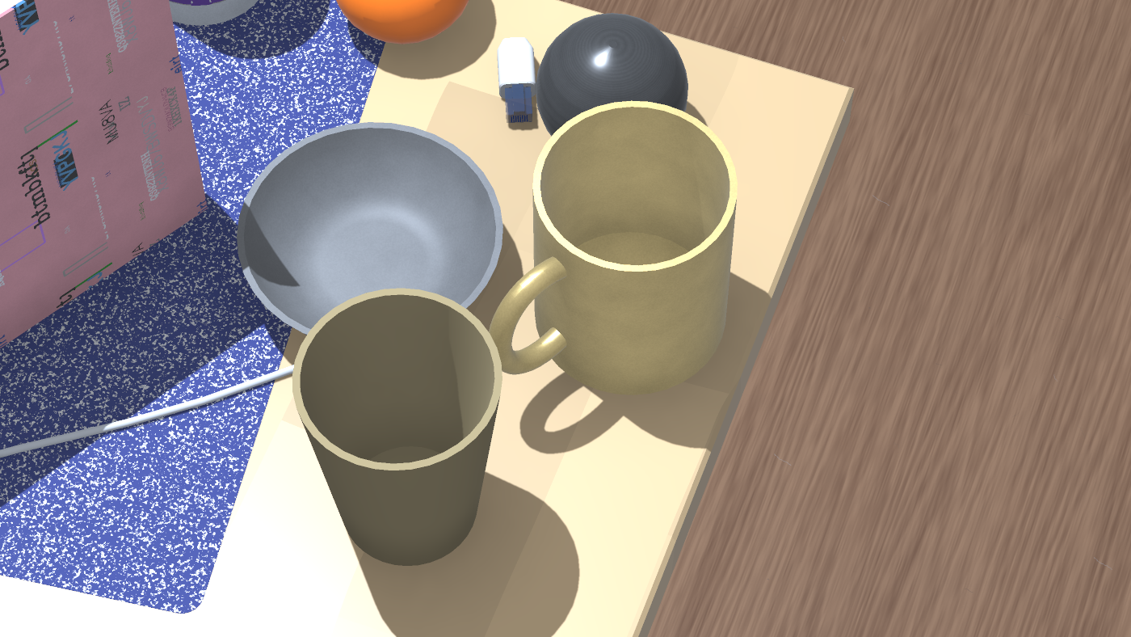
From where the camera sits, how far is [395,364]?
1205 millimetres

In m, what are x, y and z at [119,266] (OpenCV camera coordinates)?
(-0.194, -0.023, 1.297)

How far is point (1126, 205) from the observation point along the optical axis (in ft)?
8.034

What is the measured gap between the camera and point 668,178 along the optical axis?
126.2cm

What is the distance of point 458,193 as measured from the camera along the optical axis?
129.7 centimetres

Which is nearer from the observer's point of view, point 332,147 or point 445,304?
point 445,304

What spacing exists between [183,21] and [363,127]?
4.76 inches

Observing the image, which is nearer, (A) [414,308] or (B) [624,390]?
(A) [414,308]

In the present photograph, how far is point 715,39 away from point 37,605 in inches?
55.43

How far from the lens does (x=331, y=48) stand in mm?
1360

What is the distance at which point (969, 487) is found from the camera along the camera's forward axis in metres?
2.314

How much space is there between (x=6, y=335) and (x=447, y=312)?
0.219 meters

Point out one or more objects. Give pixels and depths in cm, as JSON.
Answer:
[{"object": "mug", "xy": [628, 215], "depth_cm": 129.3}, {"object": "bowl", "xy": [367, 221], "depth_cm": 130.7}]

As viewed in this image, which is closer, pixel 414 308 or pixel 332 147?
pixel 414 308

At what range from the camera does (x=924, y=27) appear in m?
2.542

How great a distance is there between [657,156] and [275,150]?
0.186 metres

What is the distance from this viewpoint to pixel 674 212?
1282mm

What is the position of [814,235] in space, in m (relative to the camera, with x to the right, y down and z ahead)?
(0.203, -0.067, 2.434)
